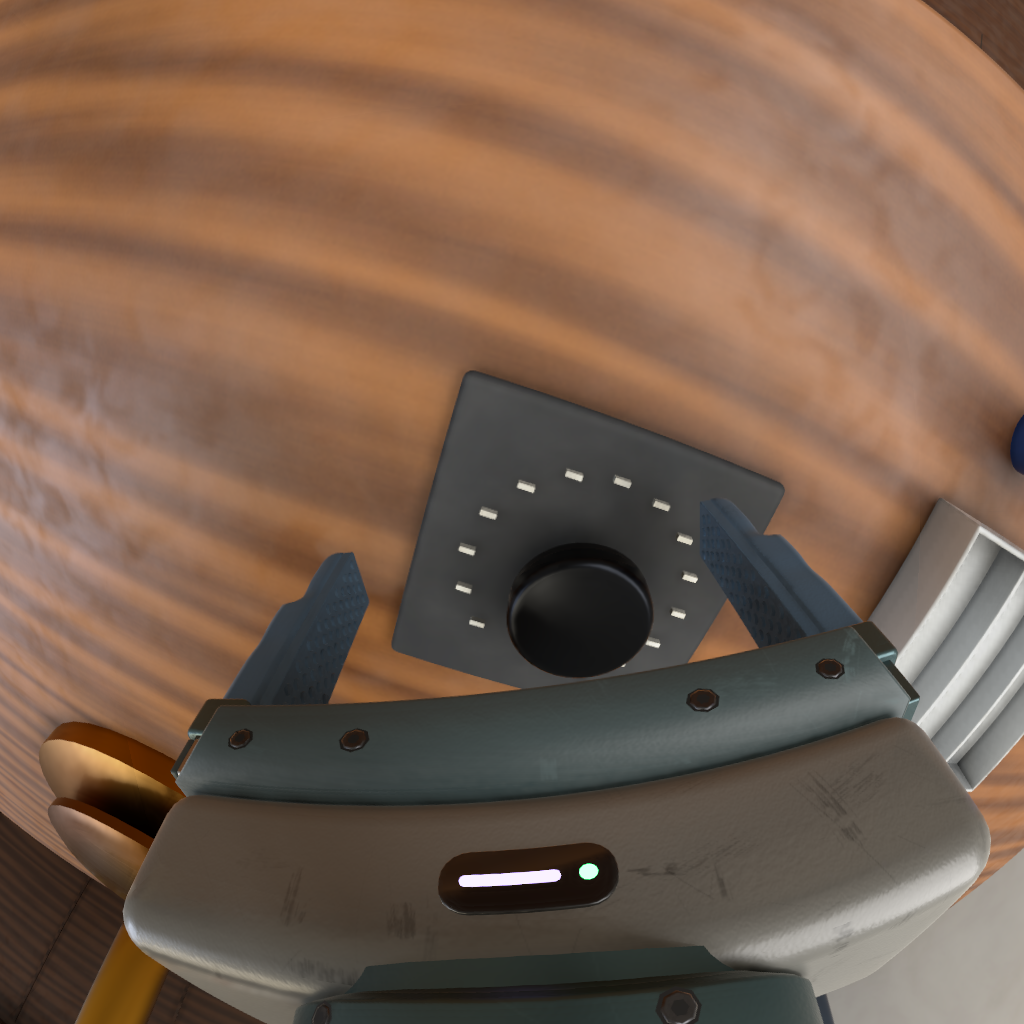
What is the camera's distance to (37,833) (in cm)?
51.5

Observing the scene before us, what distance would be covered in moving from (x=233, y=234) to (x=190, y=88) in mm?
76

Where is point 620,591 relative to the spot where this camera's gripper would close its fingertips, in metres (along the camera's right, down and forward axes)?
(0.031, 0.013, 0.005)

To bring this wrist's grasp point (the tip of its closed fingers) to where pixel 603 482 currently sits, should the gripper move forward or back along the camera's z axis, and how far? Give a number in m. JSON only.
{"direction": "forward", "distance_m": 0.022}

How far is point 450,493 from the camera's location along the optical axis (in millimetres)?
191

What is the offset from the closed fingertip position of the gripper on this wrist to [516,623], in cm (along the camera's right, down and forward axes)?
(-0.4, 2.5, 1.3)

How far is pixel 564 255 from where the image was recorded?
0.160 metres

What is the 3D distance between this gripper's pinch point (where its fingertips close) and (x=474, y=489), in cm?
3.9

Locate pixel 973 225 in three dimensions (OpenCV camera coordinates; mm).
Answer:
(194, -120, 132)

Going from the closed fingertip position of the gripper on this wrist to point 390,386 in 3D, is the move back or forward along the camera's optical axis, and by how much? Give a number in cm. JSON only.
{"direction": "forward", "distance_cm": 1.9}

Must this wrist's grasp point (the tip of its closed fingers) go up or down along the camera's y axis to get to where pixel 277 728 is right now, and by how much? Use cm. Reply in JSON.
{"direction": "down", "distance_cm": 2.1}

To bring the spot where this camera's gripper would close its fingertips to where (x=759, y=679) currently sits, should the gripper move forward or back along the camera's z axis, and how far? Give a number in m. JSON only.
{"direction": "back", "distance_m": 0.097}

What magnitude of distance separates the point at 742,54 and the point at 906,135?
0.074 metres

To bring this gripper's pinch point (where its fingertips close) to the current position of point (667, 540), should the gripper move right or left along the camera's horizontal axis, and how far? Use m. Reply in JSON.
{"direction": "right", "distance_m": 0.054}

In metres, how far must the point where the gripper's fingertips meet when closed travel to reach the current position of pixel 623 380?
0.070

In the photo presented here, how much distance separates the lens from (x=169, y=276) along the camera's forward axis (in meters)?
0.166

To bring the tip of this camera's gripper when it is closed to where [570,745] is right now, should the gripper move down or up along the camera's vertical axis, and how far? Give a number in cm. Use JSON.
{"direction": "down", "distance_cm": 1.7}

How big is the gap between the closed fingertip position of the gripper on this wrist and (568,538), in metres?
0.036

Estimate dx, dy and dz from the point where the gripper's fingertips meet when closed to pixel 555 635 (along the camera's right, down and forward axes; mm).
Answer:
(10, 30, 14)

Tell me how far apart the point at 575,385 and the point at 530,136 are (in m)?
0.090
